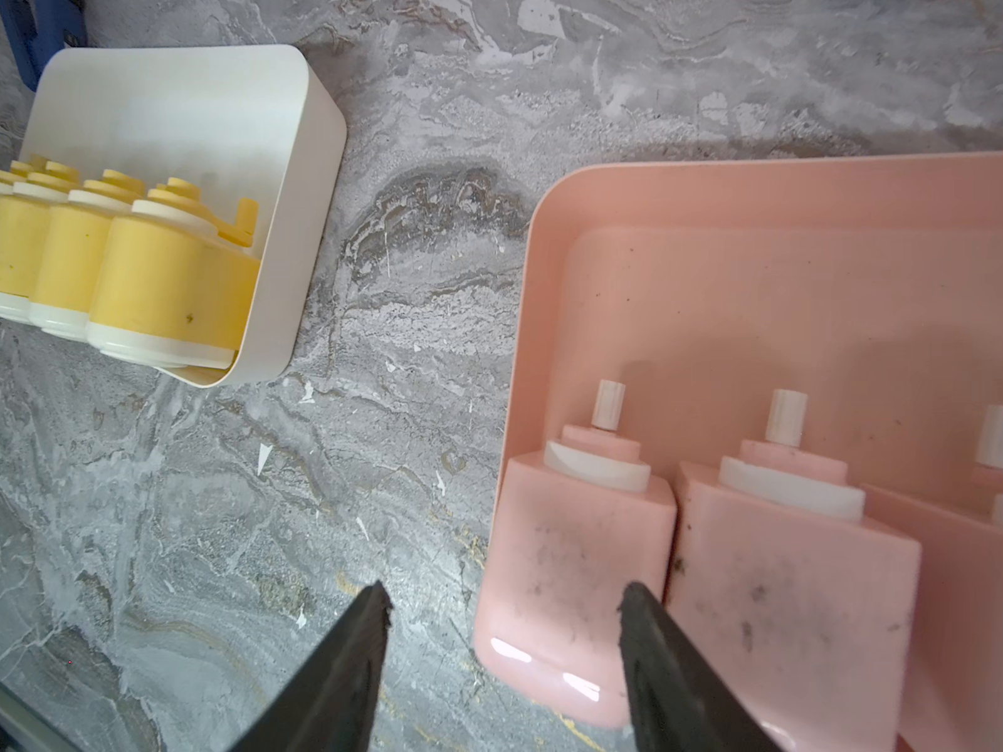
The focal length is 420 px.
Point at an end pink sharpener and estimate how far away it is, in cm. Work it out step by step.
Pixel: (579, 539)
Edge pixels: (492, 532), (667, 566)
Span in pixels = √((667 − 492)² + (566 − 532)²) = 178 px
True span ≈ 5.2 cm
Depth = focal length × true span / span in pixels = 420 × 5.2 / 178 = 12.3 cm
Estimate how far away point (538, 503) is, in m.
0.127
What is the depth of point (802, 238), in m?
0.181
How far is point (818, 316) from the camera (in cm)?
17.6
